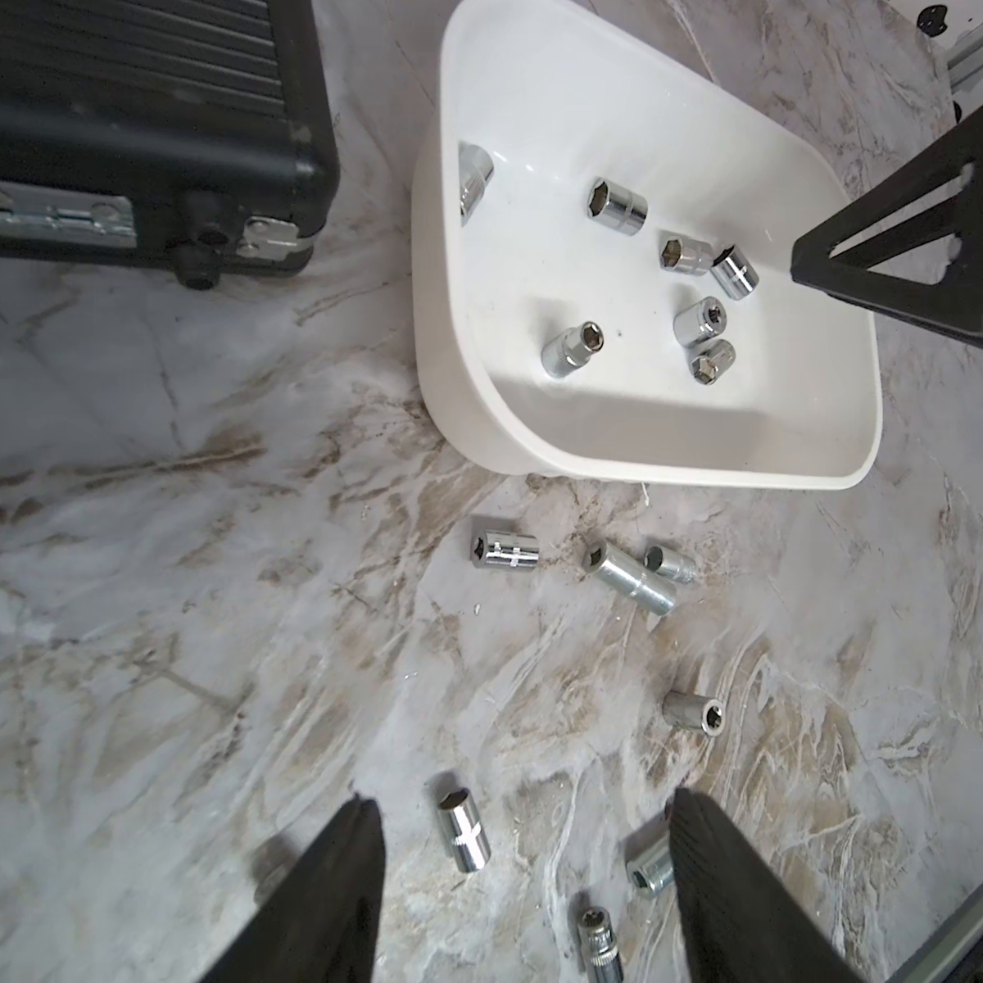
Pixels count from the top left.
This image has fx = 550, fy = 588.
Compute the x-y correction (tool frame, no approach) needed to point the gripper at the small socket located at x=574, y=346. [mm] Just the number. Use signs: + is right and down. (+19, -40)
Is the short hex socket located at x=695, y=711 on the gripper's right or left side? right
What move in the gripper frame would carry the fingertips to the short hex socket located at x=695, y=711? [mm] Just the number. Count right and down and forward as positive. (+78, +110, +132)
